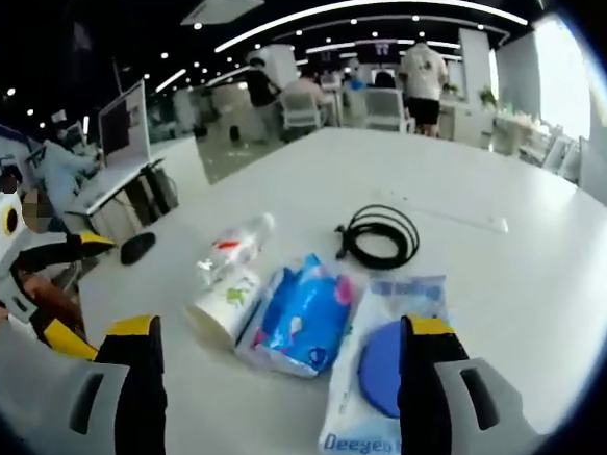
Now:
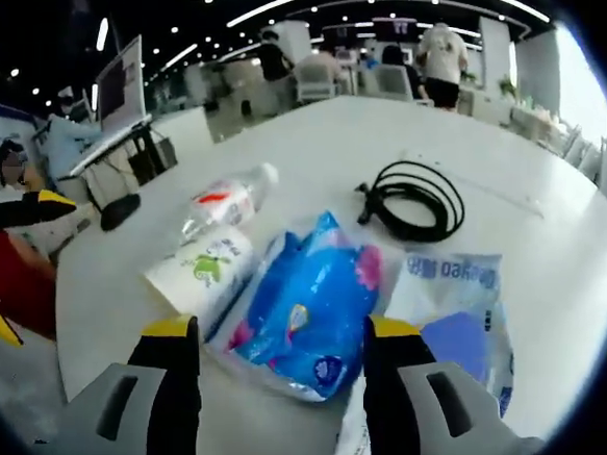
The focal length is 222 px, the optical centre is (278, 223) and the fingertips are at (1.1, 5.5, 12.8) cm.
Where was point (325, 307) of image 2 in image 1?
[313, 317]
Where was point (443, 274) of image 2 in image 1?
[396, 292]
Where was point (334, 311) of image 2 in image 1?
[320, 320]
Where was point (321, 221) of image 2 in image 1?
[308, 260]
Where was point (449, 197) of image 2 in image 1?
[409, 230]
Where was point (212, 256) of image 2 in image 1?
[237, 289]
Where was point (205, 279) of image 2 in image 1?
[235, 304]
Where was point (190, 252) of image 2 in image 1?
[222, 287]
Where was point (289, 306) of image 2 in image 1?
[290, 318]
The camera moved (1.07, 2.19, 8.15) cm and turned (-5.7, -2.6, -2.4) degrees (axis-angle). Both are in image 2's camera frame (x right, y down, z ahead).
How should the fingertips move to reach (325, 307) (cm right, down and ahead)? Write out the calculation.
Match in image 1: (313, 317)
Lens distortion: too large to triangulate
Depth ≈ 13.6 cm
Right of the camera ≈ 3.0 cm
Down from the camera ≈ 5.5 cm
From the fingertips = (right, down, depth) - fingertips = (3.0, 5.5, 13.6) - (1.1, 5.5, 12.8) = (1.9, 0.0, 0.8) cm
Between the fingers? maybe
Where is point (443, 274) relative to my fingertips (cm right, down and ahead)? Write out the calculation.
Match in image 1: (396, 292)
Lens distortion: too large to triangulate
Depth ≈ 13.7 cm
Right of the camera ≈ 13.0 cm
Down from the camera ≈ 4.0 cm
From the fingertips = (right, down, depth) - fingertips = (13.0, 4.0, 13.7) - (1.1, 5.5, 12.8) = (11.9, -1.5, 0.9) cm
Between the fingers? no
